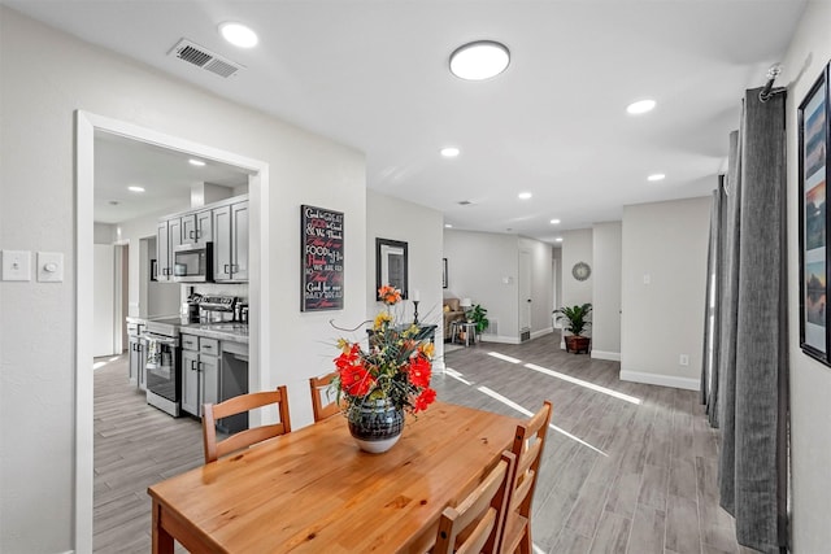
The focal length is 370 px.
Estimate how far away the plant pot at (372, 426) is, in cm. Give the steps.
Endpoints: (347, 425), (404, 425)
True size ≈ 21.0 cm
Size in pixels = 404 - 347 = 57 px
Depth = focal length * true size / size in pixels = 370 * 21.0 / 57 = 136.3 cm
